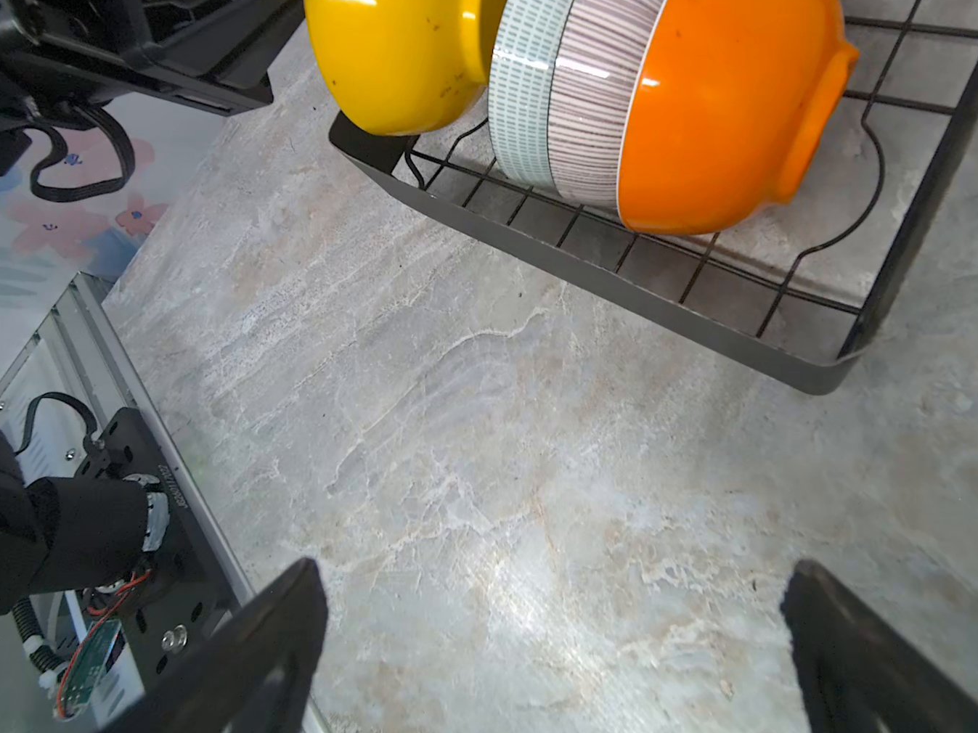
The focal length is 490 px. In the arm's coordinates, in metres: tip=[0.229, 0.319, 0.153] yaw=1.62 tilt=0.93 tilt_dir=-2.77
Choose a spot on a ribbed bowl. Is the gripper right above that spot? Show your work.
Ribbed bowl: pixel (601, 63)
Spot straight below the gripper: (683, 557)
Gap right in the image: about 0.002 m
Gap up in the image: about 0.158 m
Image right, in the arm's axes = (cos(yaw), sin(yaw)) = (cos(1.62), sin(1.62)) = (-0.049, 0.999)
Image up, in the arm's axes = (-sin(yaw), cos(yaw)) = (-0.999, -0.049)
Move = gap right * image right + gap up * image up = 0.002 * (-0.049, 0.999) + 0.158 * (-0.999, -0.049) = (-0.158, -0.006) m
New position = tip + move = (0.229, 0.319) + (-0.158, -0.006) = (0.071, 0.313) m
Length of the move = sqrt((-0.158)^2 + (-0.006)^2) = 0.158 m
Lined up (within 0.02 m)? 0.158 >= 0.02, so no
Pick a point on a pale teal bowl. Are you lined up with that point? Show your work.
Pale teal bowl: pixel (531, 49)
Spot straight below the gripper: (683, 557)
Gap right in the image: about -0.025 m
Gap up in the image: about 0.170 m
Image right, in the arm's axes = (cos(yaw), sin(yaw)) = (cos(1.62), sin(1.62)) = (-0.049, 0.999)
Image up, in the arm's axes = (-sin(yaw), cos(yaw)) = (-0.999, -0.049)
Move = gap right * image right + gap up * image up = -0.025 * (-0.049, 0.999) + 0.170 * (-0.999, -0.049) = (-0.169, -0.033) m
New position = tip + move = (0.229, 0.319) + (-0.169, -0.033) = (0.060, 0.286) m
Length of the move = sqrt((-0.169)^2 + (-0.033)^2) = 0.172 m
Lined up (within 0.02 m)? 0.172 >= 0.02, so no
